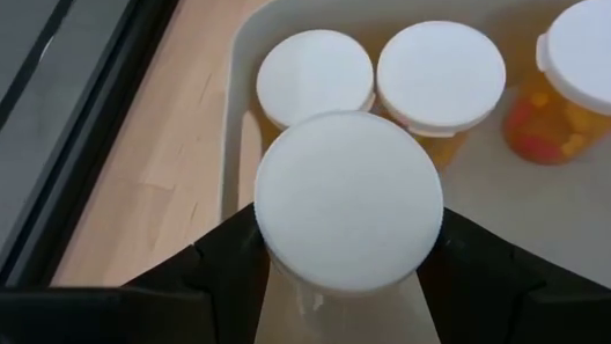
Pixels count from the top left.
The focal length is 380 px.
The white cap near (347, 190) is approximately 1.7 inches in width.
As far as I can tell, the white cap near (347, 190) is 3.5 inches from the camera.
